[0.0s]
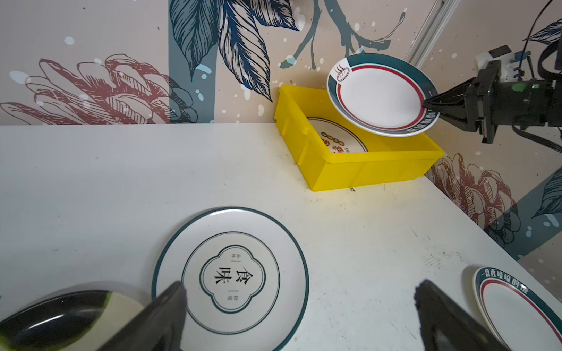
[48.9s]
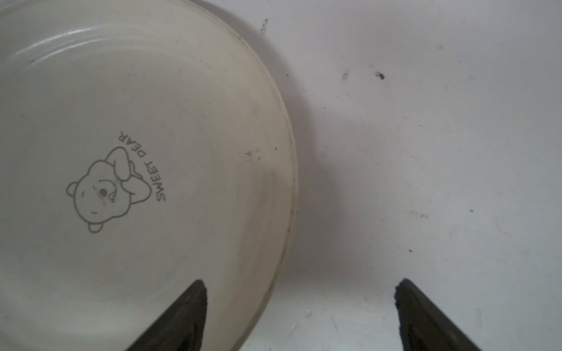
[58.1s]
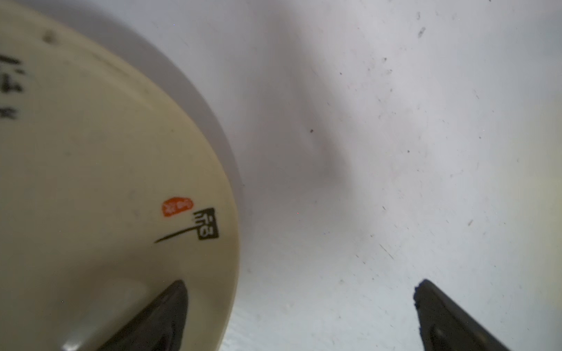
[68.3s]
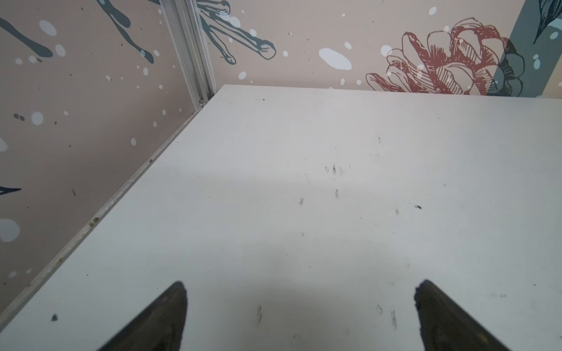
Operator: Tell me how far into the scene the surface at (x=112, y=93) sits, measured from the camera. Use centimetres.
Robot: 33.2 cm.
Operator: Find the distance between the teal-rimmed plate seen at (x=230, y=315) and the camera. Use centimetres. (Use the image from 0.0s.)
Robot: 27.9 cm.
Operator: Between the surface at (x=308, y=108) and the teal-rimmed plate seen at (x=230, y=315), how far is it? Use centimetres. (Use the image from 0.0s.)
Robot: 45.9 cm.
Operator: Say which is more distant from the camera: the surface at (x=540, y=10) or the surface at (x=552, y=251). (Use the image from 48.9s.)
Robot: The surface at (x=540, y=10).
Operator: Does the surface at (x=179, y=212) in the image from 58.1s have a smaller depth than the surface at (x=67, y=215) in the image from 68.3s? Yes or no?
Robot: Yes.
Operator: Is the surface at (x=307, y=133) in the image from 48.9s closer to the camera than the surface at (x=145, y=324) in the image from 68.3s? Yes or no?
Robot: No.
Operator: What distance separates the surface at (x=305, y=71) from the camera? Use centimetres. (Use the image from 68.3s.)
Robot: 44.3 cm.
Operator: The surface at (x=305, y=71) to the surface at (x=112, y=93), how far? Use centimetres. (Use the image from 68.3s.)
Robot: 31.1 cm.
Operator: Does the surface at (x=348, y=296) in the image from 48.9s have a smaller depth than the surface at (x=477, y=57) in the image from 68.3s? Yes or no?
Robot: Yes.
